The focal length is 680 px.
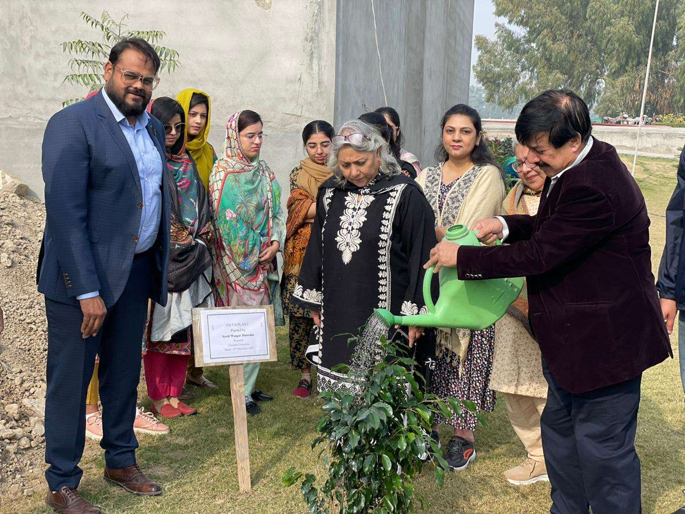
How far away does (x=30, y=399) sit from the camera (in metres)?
4.32

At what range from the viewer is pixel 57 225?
2814 mm

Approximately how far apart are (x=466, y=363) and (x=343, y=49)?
13.5 ft

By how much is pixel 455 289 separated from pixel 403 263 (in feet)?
2.22

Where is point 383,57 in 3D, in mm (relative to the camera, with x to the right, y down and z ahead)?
(550, -2683, 9102)

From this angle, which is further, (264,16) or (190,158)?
(264,16)

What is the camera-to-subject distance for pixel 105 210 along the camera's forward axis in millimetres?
2934

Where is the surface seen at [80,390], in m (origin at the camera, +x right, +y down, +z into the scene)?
(-1.17, 0.59, 3.02)

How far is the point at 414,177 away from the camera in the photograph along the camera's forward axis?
14.6 ft

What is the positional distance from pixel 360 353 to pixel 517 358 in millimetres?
1100

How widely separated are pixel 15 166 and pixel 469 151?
5024 millimetres

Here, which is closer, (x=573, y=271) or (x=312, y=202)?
(x=573, y=271)

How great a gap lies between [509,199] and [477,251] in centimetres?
109

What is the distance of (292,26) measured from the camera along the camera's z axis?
6.45 metres

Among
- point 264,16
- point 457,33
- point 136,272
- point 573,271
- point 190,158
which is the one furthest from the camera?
point 457,33

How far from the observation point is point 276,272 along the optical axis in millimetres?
4672

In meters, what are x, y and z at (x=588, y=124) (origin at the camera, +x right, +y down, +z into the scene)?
(0.86, -0.46, 2.38)

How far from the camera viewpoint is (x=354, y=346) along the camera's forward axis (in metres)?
3.31

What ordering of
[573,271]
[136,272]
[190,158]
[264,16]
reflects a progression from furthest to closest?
1. [264,16]
2. [190,158]
3. [136,272]
4. [573,271]

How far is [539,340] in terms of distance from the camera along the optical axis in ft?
8.59

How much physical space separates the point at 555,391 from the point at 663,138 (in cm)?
2762

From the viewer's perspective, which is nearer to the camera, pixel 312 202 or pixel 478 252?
pixel 478 252

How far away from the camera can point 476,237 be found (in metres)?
2.77
